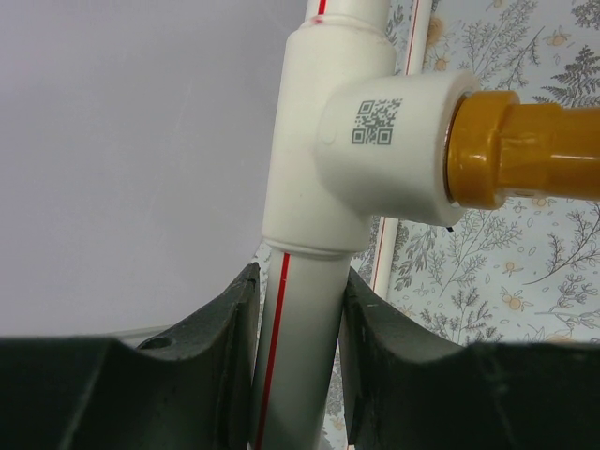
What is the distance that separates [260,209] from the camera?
67.7 cm

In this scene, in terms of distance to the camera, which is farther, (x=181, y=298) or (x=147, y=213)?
(x=181, y=298)

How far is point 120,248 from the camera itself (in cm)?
54.9

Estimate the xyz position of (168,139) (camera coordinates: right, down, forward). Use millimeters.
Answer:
(-188, -119, 502)

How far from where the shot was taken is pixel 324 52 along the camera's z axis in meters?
0.103

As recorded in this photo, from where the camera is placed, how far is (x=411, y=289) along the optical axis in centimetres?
49.9

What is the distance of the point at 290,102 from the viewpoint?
4.27 inches

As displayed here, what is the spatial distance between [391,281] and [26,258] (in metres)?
0.489

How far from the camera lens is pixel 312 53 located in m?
0.104

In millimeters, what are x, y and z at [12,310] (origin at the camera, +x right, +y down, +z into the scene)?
(-402, 116, 499)

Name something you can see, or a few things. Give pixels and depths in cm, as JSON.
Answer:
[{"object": "golden-orange metal tap", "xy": [534, 155], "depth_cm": 7.5}]

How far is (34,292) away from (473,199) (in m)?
0.598

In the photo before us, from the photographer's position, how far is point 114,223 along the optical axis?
52.2 centimetres

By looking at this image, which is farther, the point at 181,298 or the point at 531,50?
the point at 181,298

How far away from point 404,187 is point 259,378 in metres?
0.075

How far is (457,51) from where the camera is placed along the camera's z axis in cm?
47.5

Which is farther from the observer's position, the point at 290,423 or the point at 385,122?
the point at 290,423

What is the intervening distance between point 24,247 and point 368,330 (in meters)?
0.536
